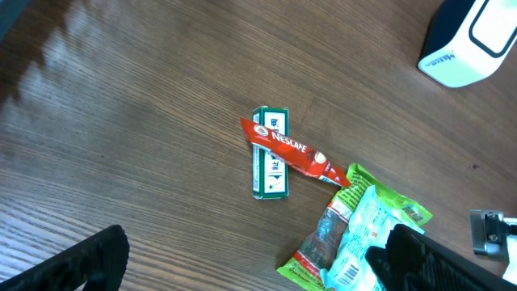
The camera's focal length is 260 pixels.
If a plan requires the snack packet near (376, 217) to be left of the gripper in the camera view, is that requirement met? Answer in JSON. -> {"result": "no"}
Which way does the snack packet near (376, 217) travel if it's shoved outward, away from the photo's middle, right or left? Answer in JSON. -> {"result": "right"}
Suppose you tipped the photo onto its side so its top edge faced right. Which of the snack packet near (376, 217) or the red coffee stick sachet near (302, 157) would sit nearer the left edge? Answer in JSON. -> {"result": "the snack packet"}
